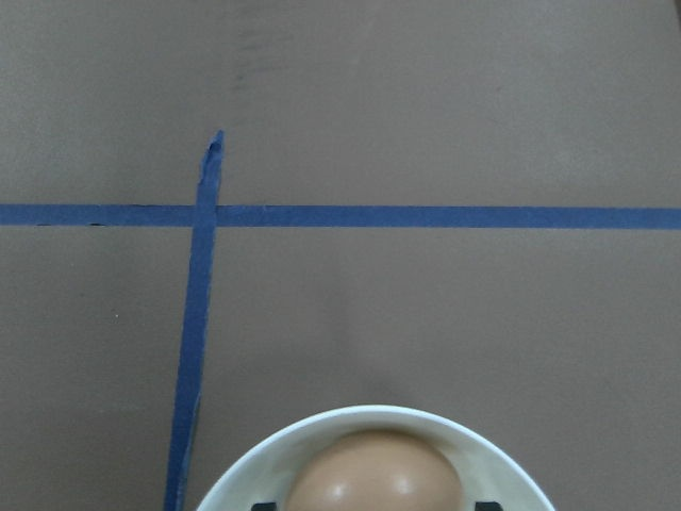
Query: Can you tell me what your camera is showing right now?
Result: I see a smooth light-brown, egg-like object in a white bowl on a brownish-grey surface marked with blue tape.
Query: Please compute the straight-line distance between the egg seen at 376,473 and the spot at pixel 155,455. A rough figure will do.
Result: 92 millimeters
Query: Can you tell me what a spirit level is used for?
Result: A spirit level is used to check whether a surface is horizontal or vertical.
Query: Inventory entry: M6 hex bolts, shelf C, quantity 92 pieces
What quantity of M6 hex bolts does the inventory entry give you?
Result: 92 pieces
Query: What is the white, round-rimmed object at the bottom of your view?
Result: It looks like a white bowl.
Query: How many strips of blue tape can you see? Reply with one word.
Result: Two
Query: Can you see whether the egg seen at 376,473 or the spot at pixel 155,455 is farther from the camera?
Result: The spot at pixel 155,455
